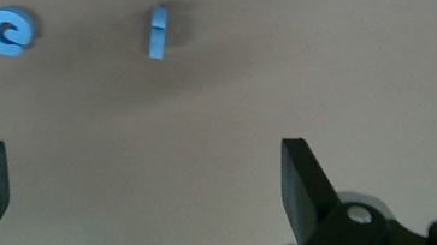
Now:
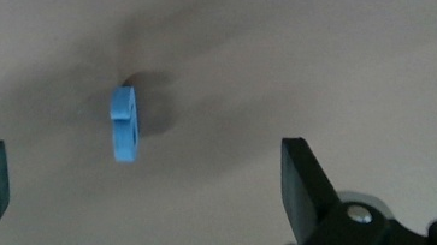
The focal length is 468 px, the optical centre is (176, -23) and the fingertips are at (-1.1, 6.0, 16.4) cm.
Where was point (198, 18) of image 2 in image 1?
out of view
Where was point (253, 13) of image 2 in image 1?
out of view
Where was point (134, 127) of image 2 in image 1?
[165, 37]
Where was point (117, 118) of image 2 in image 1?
[155, 25]
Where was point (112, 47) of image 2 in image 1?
out of view
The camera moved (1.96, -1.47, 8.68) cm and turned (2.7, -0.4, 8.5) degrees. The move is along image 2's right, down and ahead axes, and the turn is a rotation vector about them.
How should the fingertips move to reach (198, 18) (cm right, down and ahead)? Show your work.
Same point in image 1: out of view, so can't triangulate
Estimated depth: about 20.4 cm
Right of the camera = (x - centre x) * depth / focal length = (198 - 176) * 20.4 / 468 = 1.0 cm
Down from the camera = (y - centre y) * depth / focal length = (18 - (-23)) * 20.4 / 468 = 1.8 cm
From the fingertips = (right, down, depth) - fingertips = (1.0, 1.8, 20.4) - (-1.1, 6.0, 16.4) = (2.1, -4.2, 4.0) cm
If I closed now, would that point be between the fingertips? no
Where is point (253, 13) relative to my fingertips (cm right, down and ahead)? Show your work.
Same point in image 1: out of view, so can't triangulate
Estimated depth: about 20.3 cm
Right of the camera = (x - centre x) * depth / focal length = (253 - 176) * 20.3 / 468 = 3.3 cm
Down from the camera = (y - centre y) * depth / focal length = (13 - (-23)) * 20.3 / 468 = 1.6 cm
From the fingertips = (right, down, depth) - fingertips = (3.3, 1.6, 20.3) - (-1.1, 6.0, 16.4) = (4.4, -4.4, 3.9) cm
If I closed now, would that point be between the fingertips? no
